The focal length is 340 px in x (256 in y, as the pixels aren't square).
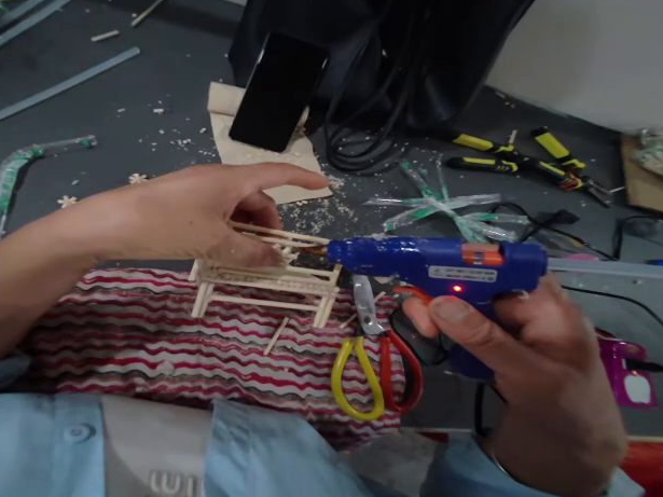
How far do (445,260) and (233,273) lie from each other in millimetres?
122

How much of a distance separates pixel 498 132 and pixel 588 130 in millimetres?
210

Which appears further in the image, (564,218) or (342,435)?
(564,218)

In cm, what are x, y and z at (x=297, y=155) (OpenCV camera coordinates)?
(-4.3, -15.0, 40.9)

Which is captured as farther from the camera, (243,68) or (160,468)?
(243,68)

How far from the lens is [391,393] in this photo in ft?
1.267

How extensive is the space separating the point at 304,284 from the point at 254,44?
13.89 inches

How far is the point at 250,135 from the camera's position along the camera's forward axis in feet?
1.240

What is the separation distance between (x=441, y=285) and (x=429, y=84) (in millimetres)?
375

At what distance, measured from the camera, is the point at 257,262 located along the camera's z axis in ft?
0.633

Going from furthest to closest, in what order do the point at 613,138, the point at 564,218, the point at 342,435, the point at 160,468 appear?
the point at 613,138
the point at 564,218
the point at 342,435
the point at 160,468

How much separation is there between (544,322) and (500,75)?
58.8cm

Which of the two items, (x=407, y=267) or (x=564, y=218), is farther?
(x=564, y=218)

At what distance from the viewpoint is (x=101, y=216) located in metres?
0.138

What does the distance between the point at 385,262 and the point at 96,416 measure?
8.20 inches

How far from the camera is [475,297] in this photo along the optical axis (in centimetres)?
19.6

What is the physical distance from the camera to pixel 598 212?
2.105 feet

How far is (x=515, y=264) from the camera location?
0.598ft

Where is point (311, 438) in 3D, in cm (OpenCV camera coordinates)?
(-1.7, 17.8, 25.4)

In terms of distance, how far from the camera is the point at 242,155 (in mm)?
376

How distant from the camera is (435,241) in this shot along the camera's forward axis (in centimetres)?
19.1

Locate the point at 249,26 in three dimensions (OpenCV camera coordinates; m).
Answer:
(-0.088, -0.318, 0.343)

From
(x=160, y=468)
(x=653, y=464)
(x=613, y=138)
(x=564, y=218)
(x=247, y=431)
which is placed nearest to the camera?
(x=160, y=468)
